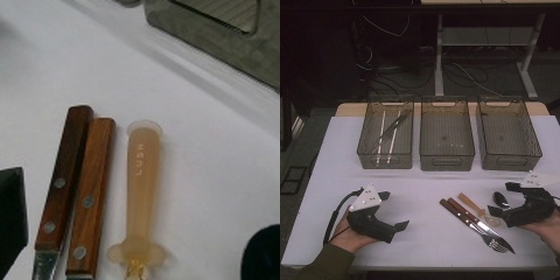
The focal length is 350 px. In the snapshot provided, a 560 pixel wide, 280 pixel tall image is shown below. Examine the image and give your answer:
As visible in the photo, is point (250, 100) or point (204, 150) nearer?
point (204, 150)

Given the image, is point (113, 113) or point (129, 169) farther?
point (113, 113)

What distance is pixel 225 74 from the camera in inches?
9.36

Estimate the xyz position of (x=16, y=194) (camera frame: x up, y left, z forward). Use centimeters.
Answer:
(-1.3, 2.9, 8.3)

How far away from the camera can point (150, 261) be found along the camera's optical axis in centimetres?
15.2

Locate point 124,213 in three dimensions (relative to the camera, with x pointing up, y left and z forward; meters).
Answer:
(-0.039, 0.008, 0.179)

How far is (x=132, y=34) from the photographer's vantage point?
0.289 m

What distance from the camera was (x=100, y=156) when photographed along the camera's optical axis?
19.3 cm

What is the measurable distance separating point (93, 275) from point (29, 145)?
4.05 inches

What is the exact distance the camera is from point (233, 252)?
0.155m

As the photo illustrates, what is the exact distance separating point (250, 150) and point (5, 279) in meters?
0.143

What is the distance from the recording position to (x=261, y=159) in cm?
18.6

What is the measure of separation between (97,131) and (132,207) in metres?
0.059

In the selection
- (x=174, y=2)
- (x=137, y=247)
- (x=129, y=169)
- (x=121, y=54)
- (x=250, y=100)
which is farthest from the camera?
(x=121, y=54)

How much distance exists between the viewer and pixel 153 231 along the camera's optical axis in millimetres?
169

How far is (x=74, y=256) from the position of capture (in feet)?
0.517

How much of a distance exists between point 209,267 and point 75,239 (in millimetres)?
63

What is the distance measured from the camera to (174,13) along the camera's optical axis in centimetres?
25.8

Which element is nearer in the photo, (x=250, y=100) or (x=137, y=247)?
(x=137, y=247)

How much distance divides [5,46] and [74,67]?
3.22 inches

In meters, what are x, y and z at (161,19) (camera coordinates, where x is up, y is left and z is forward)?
(0.094, -0.017, 0.275)

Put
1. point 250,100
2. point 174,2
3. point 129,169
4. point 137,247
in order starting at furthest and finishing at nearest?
point 174,2, point 250,100, point 129,169, point 137,247

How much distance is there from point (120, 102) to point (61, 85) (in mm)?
53
